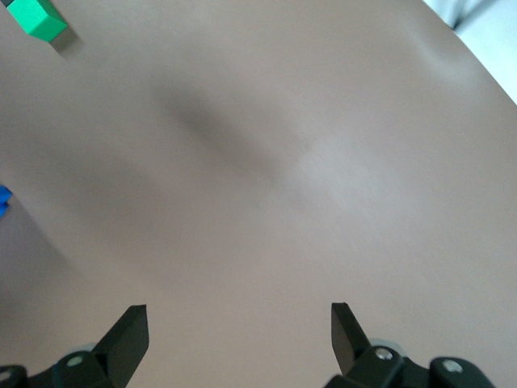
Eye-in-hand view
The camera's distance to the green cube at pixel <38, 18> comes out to 36 cm.
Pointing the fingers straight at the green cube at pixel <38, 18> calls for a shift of 24 cm left and 24 cm up.
